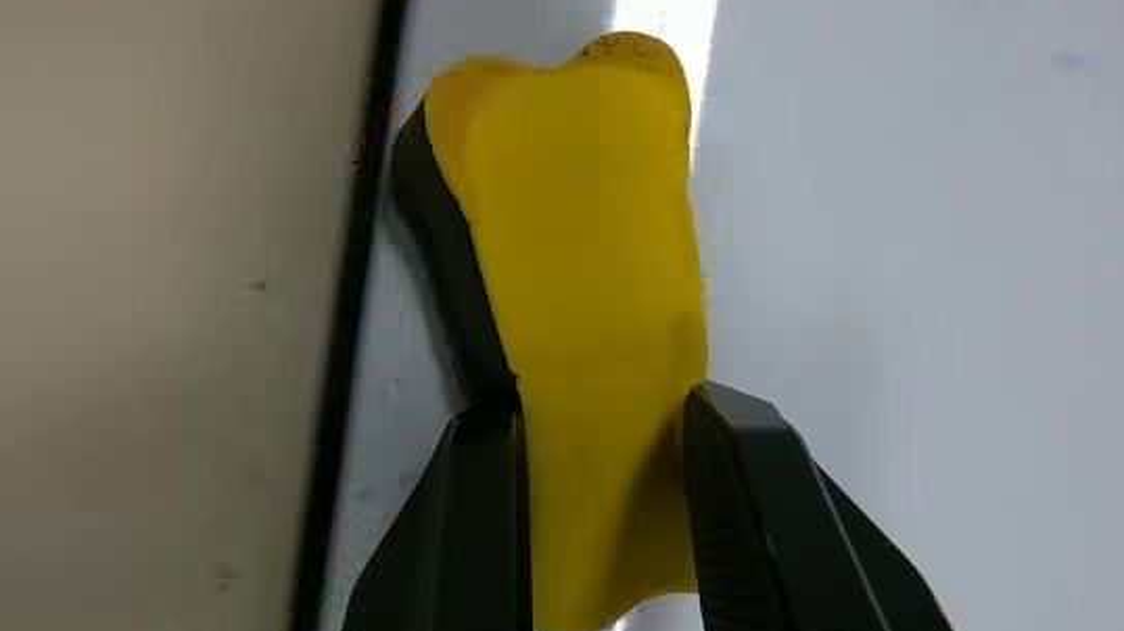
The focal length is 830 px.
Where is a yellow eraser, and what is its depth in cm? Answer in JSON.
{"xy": [581, 293], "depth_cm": 9.2}
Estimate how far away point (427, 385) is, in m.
0.110
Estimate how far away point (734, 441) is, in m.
0.079
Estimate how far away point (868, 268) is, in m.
0.132
